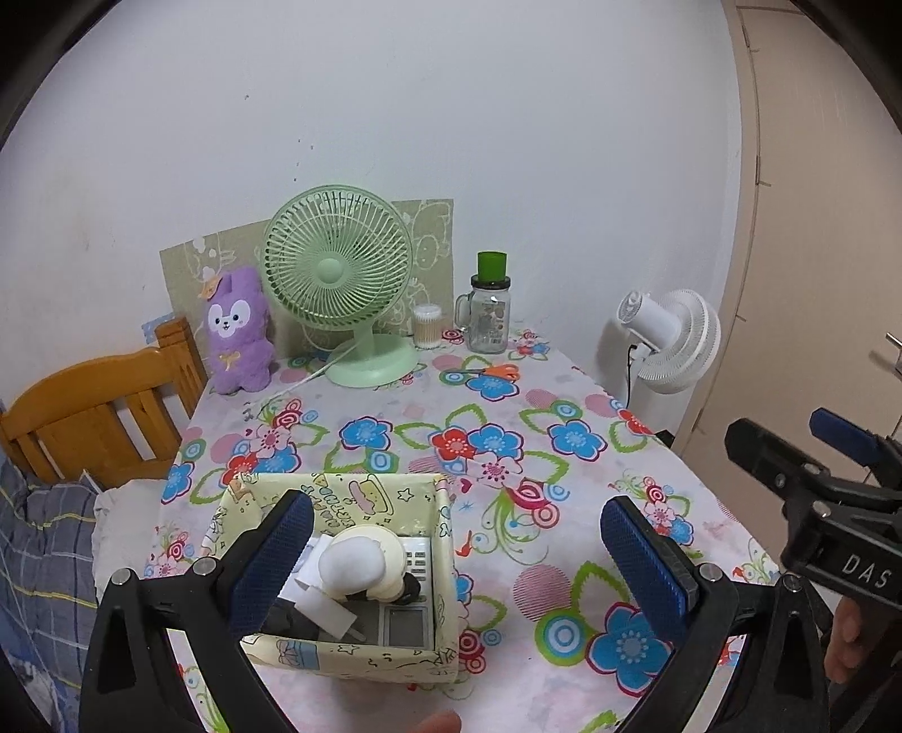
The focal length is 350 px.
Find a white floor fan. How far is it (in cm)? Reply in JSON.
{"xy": [671, 339], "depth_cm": 72.9}
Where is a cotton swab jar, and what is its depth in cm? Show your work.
Location: (427, 327)
Edges: (427, 304), (427, 348)
Apparent span = 348 - 304 = 44 px
Real span ≈ 8.7 cm
Distance = focal length × real span / apparent span = 350 × 8.7 / 44 = 69.2 cm
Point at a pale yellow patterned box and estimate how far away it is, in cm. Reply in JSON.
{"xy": [361, 660], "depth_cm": 14.9}
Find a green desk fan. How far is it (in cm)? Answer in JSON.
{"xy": [344, 288], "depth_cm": 42.6}
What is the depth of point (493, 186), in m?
0.609
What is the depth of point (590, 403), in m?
0.518
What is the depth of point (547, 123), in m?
0.549
